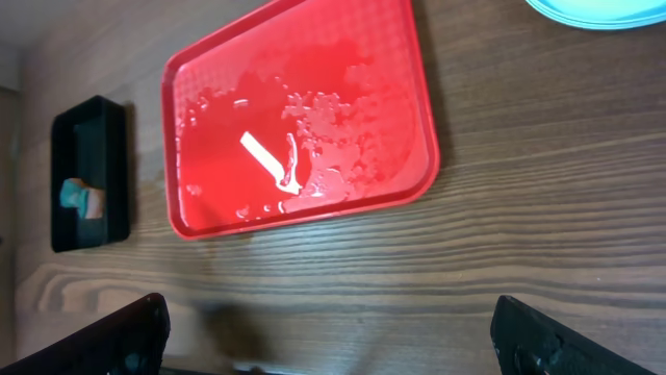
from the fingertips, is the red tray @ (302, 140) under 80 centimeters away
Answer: yep
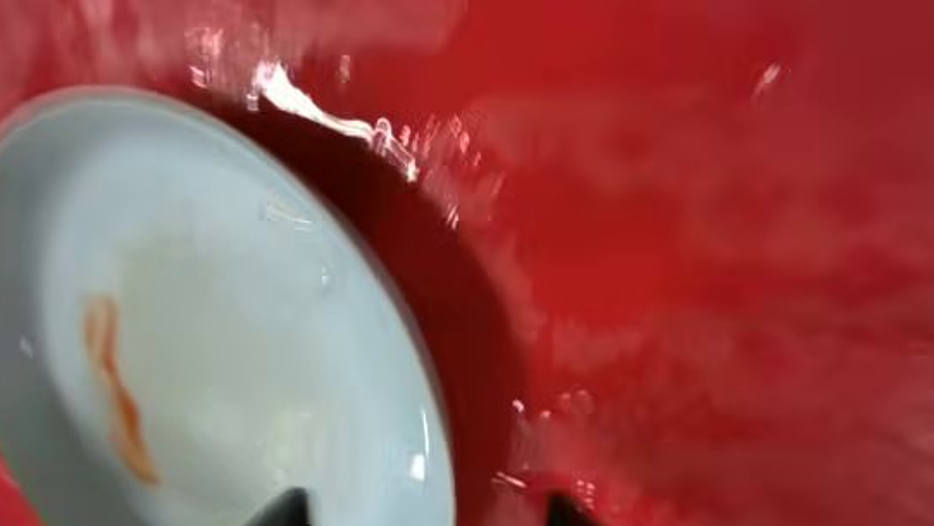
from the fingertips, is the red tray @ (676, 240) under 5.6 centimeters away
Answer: nope
